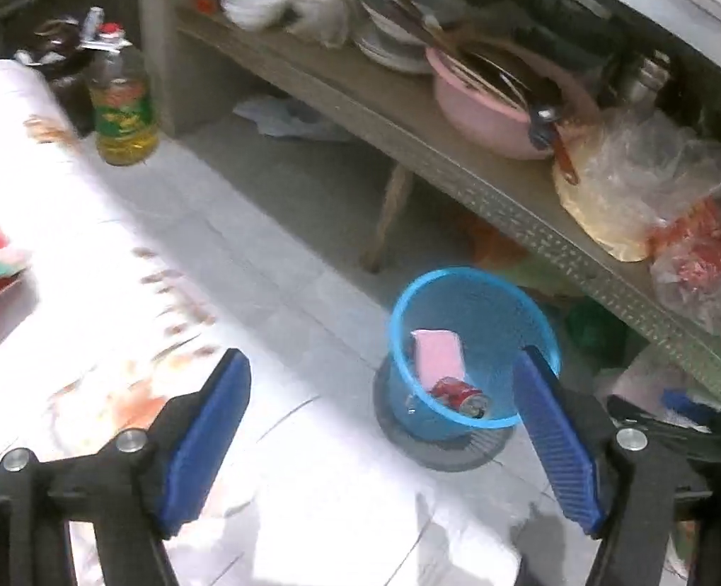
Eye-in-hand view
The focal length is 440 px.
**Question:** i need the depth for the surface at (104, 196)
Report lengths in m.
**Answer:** 0.304 meters

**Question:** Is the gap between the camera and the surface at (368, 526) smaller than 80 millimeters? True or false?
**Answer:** false

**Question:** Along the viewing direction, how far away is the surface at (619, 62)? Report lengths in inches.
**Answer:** 24.8 inches

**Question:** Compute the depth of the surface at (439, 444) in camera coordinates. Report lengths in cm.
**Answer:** 71.6 centimeters

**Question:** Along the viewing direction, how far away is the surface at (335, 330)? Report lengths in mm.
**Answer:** 811 millimeters

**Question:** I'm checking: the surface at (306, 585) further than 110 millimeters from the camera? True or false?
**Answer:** true

